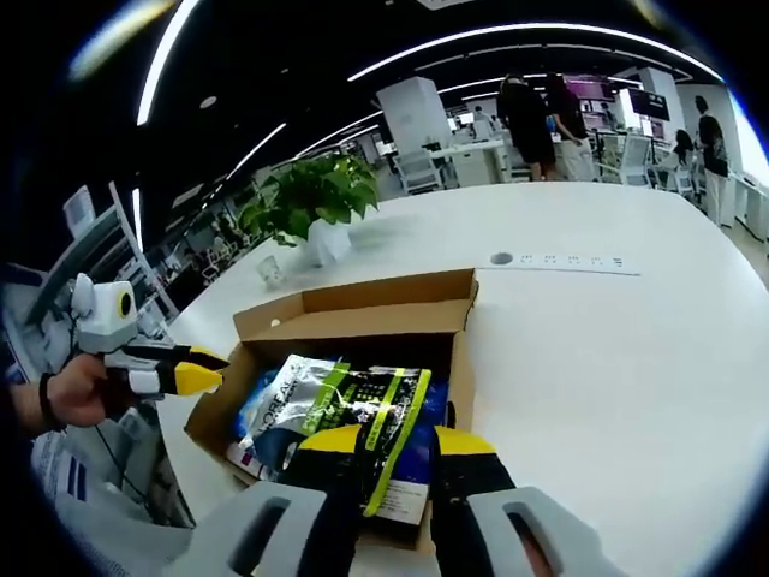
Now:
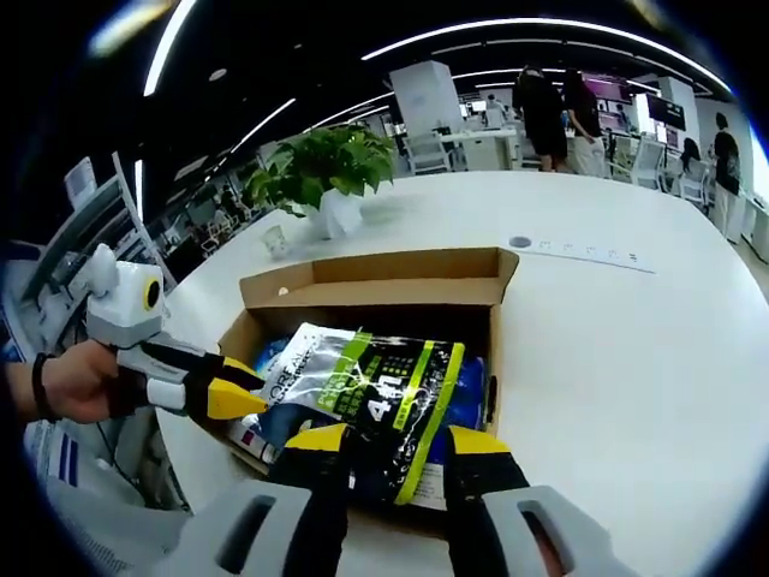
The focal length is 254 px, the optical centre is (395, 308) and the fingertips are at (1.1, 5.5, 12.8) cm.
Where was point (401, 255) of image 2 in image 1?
[380, 283]
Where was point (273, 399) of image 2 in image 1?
[265, 424]
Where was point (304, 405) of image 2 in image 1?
[291, 430]
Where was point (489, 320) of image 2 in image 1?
[452, 346]
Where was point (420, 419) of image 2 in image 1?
[389, 441]
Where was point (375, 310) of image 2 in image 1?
[353, 341]
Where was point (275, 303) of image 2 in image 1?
[266, 336]
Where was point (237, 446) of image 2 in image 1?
[237, 467]
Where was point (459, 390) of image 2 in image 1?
[424, 413]
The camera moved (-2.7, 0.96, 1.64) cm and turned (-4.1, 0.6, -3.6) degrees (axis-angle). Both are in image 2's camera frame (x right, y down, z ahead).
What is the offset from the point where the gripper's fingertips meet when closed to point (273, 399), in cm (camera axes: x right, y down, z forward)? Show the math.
Same point in image 1: (265, 424)
Lens distortion: too large to triangulate
Depth by eye ≈ 18.8 cm
Right of the camera ≈ -10.4 cm
Down from the camera ≈ 7.7 cm
Offset = (right, down, depth) − fingertips = (-10.4, 7.7, 18.8) − (1.1, 5.5, 12.8) = (-11.5, 2.2, 6.0) cm
Between the fingers? no
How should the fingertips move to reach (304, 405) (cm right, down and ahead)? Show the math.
Same point in image 1: (291, 430)
Lens distortion: too large to triangulate
Depth by eye ≈ 17.4 cm
Right of the camera ≈ -6.9 cm
Down from the camera ≈ 7.4 cm
Offset = (right, down, depth) − fingertips = (-6.9, 7.4, 17.4) − (1.1, 5.5, 12.8) = (-8.0, 1.9, 4.6) cm
Between the fingers? no
